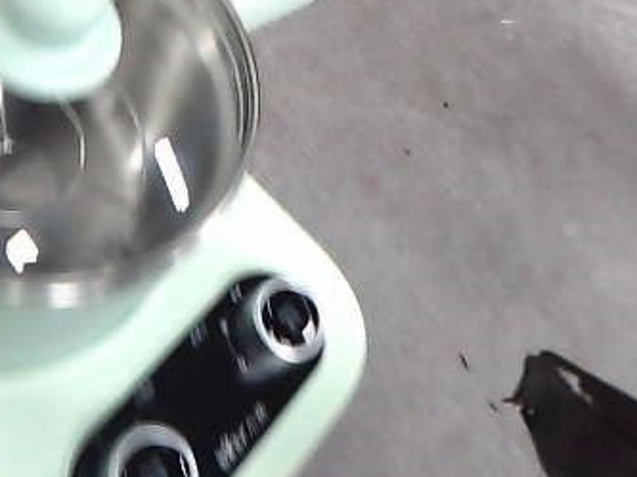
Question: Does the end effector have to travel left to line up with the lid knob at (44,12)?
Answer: Yes

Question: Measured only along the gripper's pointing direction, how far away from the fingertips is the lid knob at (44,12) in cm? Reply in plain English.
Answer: 14.1 cm along the approach axis.

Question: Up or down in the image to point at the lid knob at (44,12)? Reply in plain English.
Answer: Head up to aim at the lid knob at (44,12).

